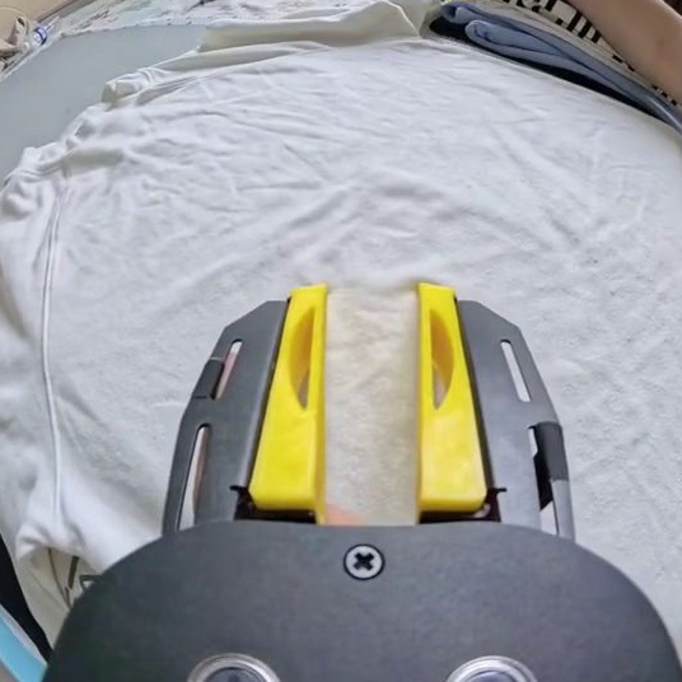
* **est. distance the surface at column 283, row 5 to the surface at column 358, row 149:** 78.7 cm
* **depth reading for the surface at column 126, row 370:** 28.0 cm
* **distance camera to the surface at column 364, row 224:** 31.6 cm
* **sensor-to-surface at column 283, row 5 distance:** 69.0 cm
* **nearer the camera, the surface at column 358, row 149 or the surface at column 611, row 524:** the surface at column 611, row 524
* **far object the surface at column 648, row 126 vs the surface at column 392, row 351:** the surface at column 648, row 126
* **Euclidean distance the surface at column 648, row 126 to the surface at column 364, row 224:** 52.7 cm
